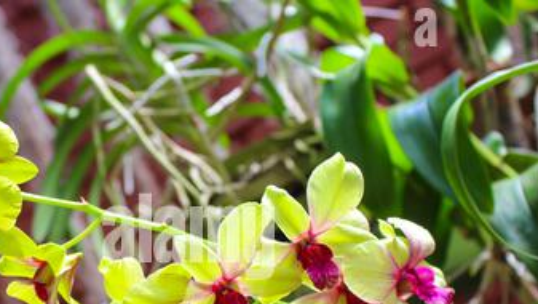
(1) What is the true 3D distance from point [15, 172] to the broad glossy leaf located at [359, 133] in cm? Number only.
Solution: 32.2
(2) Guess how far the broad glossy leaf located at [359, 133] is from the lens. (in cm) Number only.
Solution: 87.5
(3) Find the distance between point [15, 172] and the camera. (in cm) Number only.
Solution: 61.5
